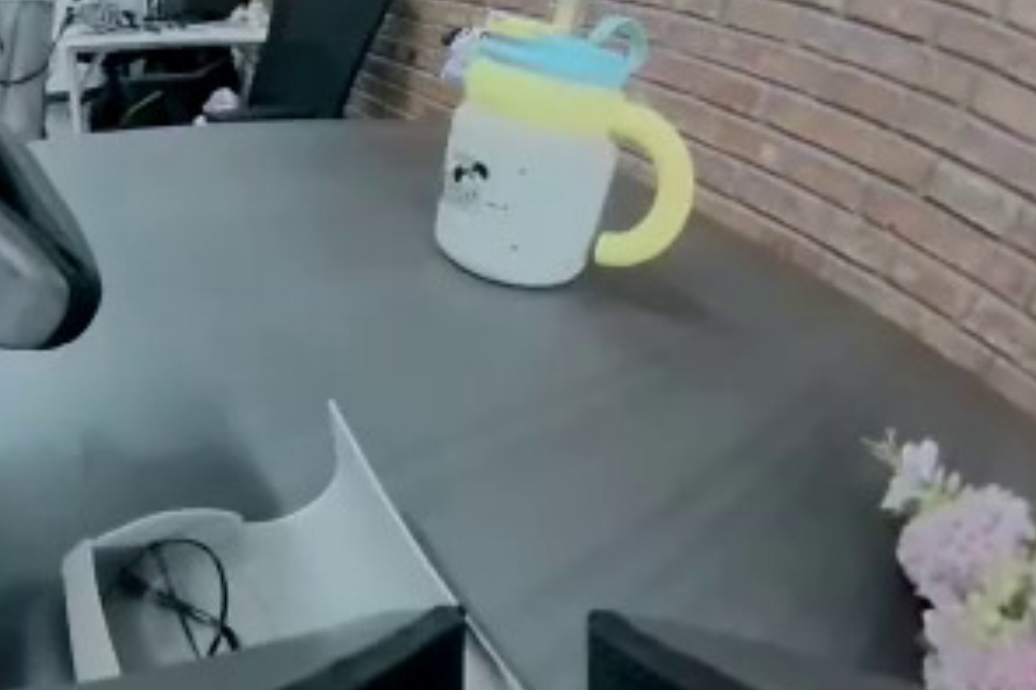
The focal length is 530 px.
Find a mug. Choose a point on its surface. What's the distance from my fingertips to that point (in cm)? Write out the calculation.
Where the fingertips would meet: at (490, 609), depth ≈ 10.7 cm
Mug: at (537, 131), depth ≈ 30.4 cm
Forward = object depth − fingertip depth = 30.4 − 10.7 = 19.7 cm
Right of the fingertips ≈ 1.5 cm
Down from the fingertips ≈ -19.2 cm
Distance = √(forward² + right² + down²) = √(19.7² + 1.5² + (-19.2)²) = 27.5 cm
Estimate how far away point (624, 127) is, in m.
0.316
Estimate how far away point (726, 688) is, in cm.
7.2
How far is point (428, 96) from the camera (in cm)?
119.9
